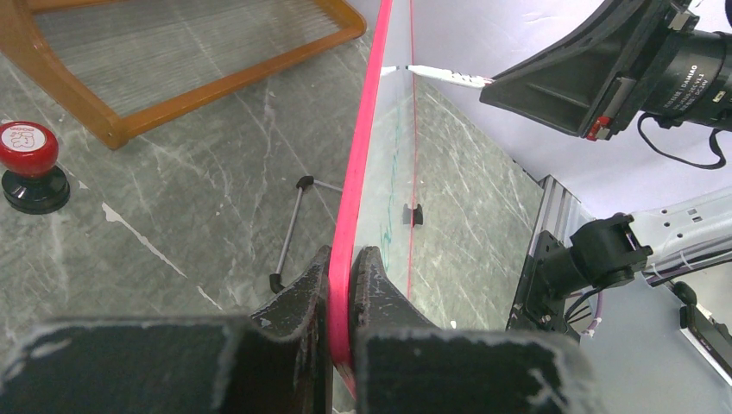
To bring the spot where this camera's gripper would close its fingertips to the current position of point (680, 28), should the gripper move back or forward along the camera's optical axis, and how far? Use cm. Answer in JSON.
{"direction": "forward", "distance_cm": 6.4}

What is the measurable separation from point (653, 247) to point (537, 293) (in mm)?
159

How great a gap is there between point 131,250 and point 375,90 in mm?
282

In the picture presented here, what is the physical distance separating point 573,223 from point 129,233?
0.747 metres

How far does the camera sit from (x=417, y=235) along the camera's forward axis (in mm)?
506

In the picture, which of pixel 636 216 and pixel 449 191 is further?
pixel 449 191

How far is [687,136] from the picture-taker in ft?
2.109

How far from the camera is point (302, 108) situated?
521 millimetres

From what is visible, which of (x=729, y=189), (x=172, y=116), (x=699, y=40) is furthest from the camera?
(x=729, y=189)

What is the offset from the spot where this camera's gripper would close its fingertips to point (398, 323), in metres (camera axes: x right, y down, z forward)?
(0.013, 0.006, -0.074)

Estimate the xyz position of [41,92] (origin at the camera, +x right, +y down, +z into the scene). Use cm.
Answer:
(-30.9, -11.2, 35.1)

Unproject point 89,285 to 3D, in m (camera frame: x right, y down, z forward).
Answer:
(-0.221, 0.061, 0.295)

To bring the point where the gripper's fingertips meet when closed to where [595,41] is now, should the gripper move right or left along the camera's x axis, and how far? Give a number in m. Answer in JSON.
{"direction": "right", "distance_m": 0.157}

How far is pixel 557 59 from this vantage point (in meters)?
0.259

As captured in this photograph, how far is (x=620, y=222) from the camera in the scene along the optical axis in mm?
487

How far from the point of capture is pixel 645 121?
660 mm

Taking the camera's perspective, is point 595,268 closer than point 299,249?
No

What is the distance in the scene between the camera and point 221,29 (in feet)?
1.713

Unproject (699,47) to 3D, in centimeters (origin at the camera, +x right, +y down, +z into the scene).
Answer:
(21.1, -10.2, 23.2)

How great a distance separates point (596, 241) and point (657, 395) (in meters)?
0.307

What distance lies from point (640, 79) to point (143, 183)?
0.414 meters

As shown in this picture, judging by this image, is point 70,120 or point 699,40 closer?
point 699,40

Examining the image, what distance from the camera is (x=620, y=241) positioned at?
0.483 m

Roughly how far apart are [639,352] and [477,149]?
1.444ft

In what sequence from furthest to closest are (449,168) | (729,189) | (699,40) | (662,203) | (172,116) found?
(662,203) → (449,168) → (729,189) → (172,116) → (699,40)

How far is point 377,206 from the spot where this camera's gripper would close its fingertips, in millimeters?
24

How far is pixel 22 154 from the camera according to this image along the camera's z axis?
0.252 meters
